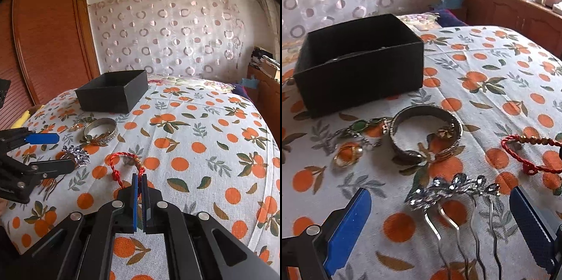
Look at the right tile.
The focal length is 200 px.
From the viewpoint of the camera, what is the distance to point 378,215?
127 mm

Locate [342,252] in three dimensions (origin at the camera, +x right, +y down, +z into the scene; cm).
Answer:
(-3.6, 5.0, 7.3)

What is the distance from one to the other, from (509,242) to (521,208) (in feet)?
0.139

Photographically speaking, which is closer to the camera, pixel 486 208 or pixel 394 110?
pixel 486 208

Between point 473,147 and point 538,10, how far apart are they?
4.526 feet

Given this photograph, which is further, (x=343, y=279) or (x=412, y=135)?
(x=412, y=135)

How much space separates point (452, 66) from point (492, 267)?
0.231 meters

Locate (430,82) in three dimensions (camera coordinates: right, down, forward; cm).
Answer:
(0.9, -6.7, 22.2)

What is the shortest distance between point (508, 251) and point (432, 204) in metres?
0.063

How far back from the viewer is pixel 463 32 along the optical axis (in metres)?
0.331

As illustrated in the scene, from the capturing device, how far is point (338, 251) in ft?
0.227

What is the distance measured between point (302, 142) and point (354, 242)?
12.4cm

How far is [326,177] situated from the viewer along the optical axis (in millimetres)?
145

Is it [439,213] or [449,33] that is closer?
[439,213]

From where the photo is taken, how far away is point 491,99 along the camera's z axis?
205 mm

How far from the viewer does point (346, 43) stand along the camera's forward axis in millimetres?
242

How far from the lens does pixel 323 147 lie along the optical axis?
16.2 cm

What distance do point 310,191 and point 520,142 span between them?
18.7 centimetres

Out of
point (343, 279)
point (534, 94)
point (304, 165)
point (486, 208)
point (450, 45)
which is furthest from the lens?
point (450, 45)

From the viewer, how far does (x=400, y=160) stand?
0.156 metres

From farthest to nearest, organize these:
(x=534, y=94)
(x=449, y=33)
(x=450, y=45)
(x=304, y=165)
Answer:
(x=449, y=33), (x=450, y=45), (x=534, y=94), (x=304, y=165)

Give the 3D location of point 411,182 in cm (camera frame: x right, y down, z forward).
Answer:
(-0.8, 3.1, 14.4)

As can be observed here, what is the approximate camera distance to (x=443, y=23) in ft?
3.586
